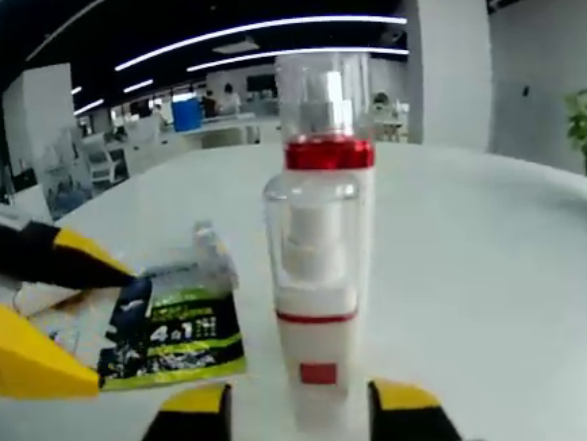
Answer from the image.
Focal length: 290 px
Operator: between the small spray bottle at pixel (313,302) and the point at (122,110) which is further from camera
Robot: the point at (122,110)
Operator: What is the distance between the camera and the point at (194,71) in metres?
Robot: 4.95 m
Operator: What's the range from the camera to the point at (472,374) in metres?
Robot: 0.13 m
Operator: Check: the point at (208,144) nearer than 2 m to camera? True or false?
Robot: false
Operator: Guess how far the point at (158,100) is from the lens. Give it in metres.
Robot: 4.82 m
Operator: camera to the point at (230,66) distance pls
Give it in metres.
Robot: 5.27 m
